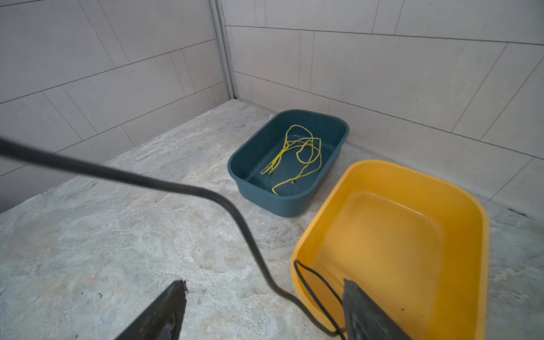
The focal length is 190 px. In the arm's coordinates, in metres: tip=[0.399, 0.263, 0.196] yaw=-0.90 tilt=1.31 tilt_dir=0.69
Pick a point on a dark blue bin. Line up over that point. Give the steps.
Dark blue bin: at (252, 157)
Spot straight below the gripper: below the image
Gap right in the image ≈ -0.028 m
Gap up in the image ≈ 0.296 m
Image right, in the arm's axes = (cos(yaw), sin(yaw)) = (cos(-0.90), sin(-0.90)) = (0.622, -0.783)
Image up, in the arm's axes = (-sin(yaw), cos(yaw)) = (0.783, 0.622)
Move = gap right · image right + gap up · image up = -0.028 · (0.622, -0.783) + 0.296 · (0.783, 0.622) = (0.214, 0.206) m
Target = tip + move = (0.399, 0.263) + (0.214, 0.206) = (0.613, 0.469) m
Length of the move = √(0.214² + 0.206²) = 0.297 m
Lined up to begin with (within 0.02 m)? 0.297 ≥ 0.02, so no
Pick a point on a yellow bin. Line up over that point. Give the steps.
Yellow bin: at (397, 233)
Spot straight below the gripper: below the image
Gap right in the image ≈ 0.193 m
Gap up in the image ≈ 0.128 m
Image right, in the arm's axes = (cos(yaw), sin(yaw)) = (cos(-0.90), sin(-0.90)) = (0.622, -0.783)
Image up, in the arm's axes = (-sin(yaw), cos(yaw)) = (0.783, 0.622)
Move = gap right · image right + gap up · image up = 0.193 · (0.622, -0.783) + 0.128 · (0.783, 0.622) = (0.220, -0.072) m
Target = tip + move = (0.399, 0.263) + (0.220, -0.072) = (0.619, 0.191) m
Length of the move = √(0.220² + (-0.072)²) = 0.231 m
Lined up to begin with (within 0.02 m)? 0.231 ≥ 0.02, so no
